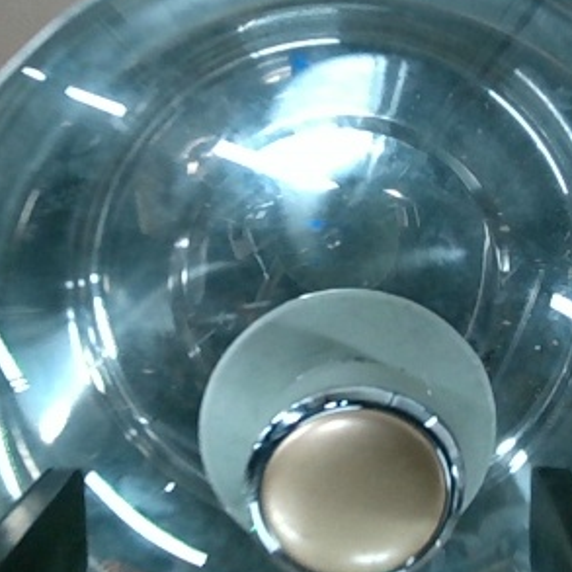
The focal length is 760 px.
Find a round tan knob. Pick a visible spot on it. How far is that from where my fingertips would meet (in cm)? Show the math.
Where the fingertips would meet: pixel (309, 483), depth ~ 16.4 cm
Round tan knob: pixel (352, 489), depth ~ 14.9 cm
Forward = object depth - fingertip depth = 14.9 - 16.4 = -1.5 cm
Right of the fingertips ~ 0.9 cm
Down from the fingertips ~ -0.5 cm
Total distance = sqrt(forward**2 + right**2 + down**2) = sqrt((-1.5)**2 + 0.9**2 + (-0.5)**2) = 1.8 cm
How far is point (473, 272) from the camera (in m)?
0.278
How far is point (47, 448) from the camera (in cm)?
22.7
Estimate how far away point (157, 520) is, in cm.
22.6
